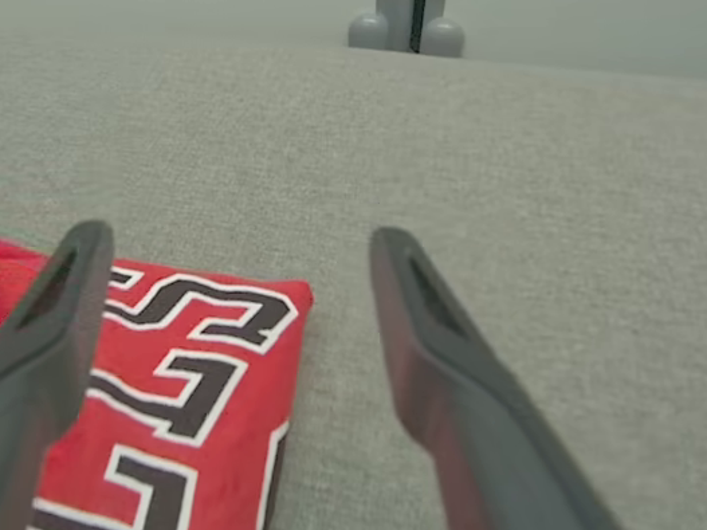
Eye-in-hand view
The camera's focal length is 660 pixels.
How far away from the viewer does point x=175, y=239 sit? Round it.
~0.23 m
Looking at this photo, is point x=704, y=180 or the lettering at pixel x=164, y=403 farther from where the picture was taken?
point x=704, y=180
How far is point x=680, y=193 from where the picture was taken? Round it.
~0.27 m
